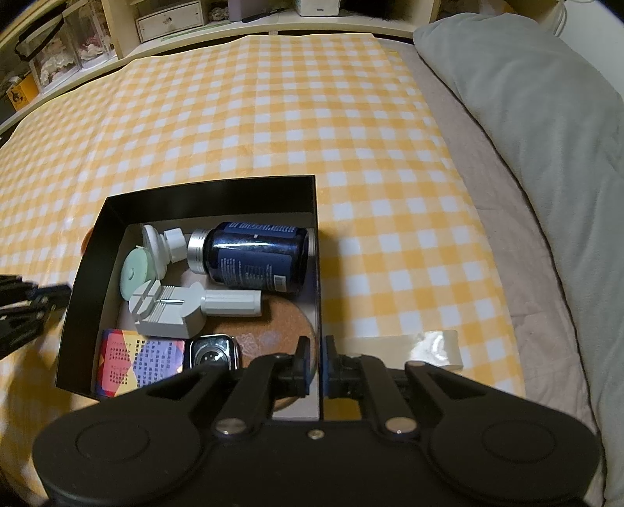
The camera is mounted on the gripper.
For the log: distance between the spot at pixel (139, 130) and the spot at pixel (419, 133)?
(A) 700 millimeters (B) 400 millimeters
(B) 400 millimeters

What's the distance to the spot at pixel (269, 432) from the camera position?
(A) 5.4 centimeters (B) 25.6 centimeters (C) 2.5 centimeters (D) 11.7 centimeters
(A) 5.4 centimeters

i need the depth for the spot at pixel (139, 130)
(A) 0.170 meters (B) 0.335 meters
(B) 0.335 meters

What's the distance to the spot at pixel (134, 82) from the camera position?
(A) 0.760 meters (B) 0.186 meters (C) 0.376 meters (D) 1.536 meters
(C) 0.376 meters

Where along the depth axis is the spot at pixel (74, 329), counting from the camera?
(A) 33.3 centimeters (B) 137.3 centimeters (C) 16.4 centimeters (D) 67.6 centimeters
(C) 16.4 centimeters

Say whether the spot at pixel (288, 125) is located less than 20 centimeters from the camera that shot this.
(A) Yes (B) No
(B) No

